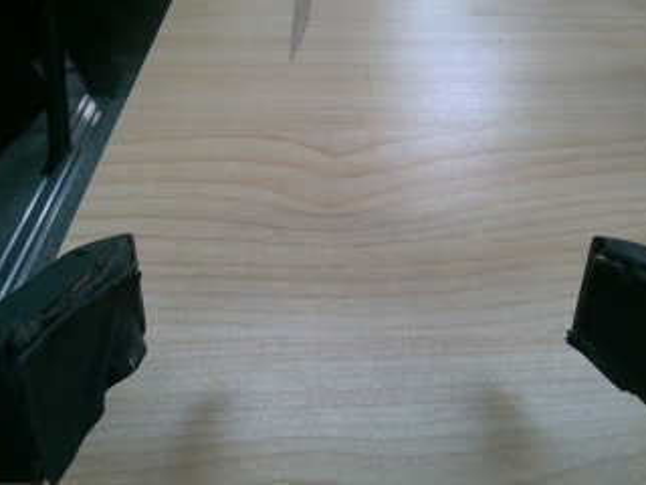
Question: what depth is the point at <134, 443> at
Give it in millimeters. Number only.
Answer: 104

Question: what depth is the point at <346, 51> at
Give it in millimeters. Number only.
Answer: 207

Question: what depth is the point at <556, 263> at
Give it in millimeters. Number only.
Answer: 136

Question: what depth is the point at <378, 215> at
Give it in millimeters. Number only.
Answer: 147

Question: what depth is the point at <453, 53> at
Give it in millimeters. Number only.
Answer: 206

